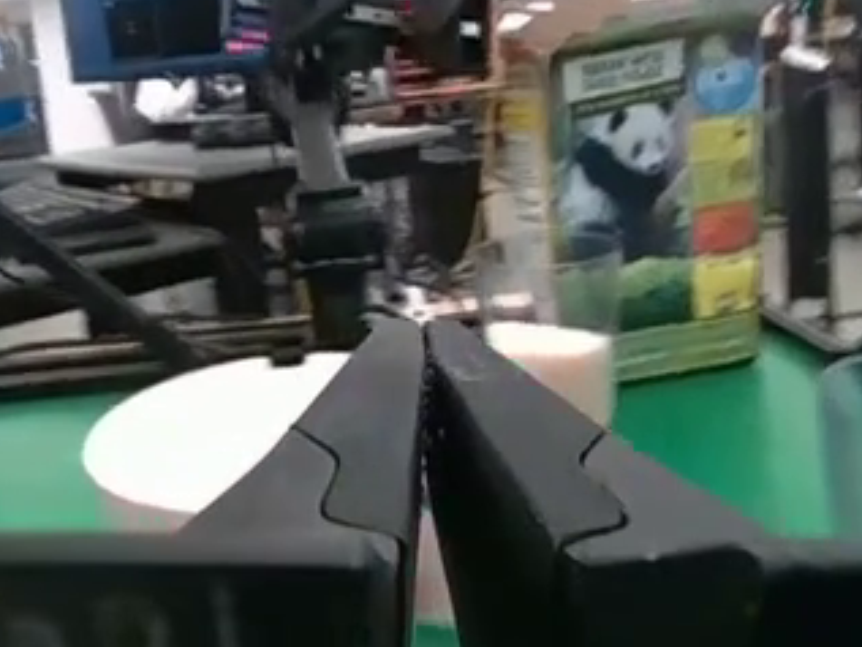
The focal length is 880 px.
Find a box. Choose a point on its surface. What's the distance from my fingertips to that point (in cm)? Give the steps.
Where the fingertips would meet: at (424, 358), depth ≈ 10.9 cm
Box: at (634, 123), depth ≈ 61.8 cm
Forward = object depth − fingertip depth = 61.8 − 10.9 = 50.9 cm
Right of the fingertips ≈ 19.7 cm
Down from the fingertips ≈ -7.8 cm
Total distance = √(forward² + right² + down²) = √(50.9² + 19.7² + (-7.8)²) = 55.1 cm
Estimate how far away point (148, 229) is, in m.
1.21
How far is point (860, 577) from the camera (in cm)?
3.4
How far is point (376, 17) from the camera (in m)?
0.58
